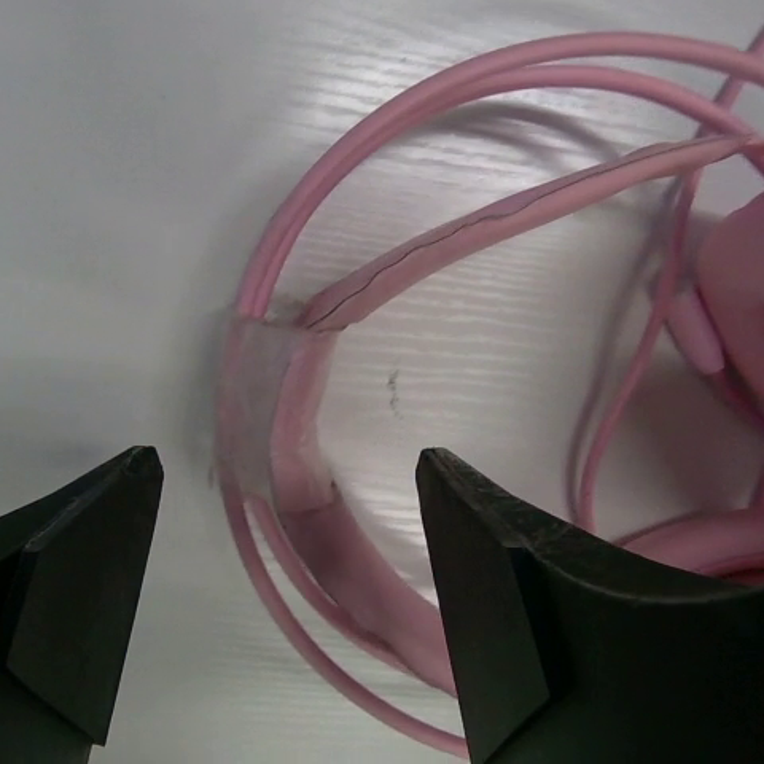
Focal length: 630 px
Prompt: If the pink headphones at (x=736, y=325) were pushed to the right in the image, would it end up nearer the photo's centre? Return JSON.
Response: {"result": "no"}

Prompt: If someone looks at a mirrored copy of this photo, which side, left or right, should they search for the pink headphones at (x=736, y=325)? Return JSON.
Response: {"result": "left"}

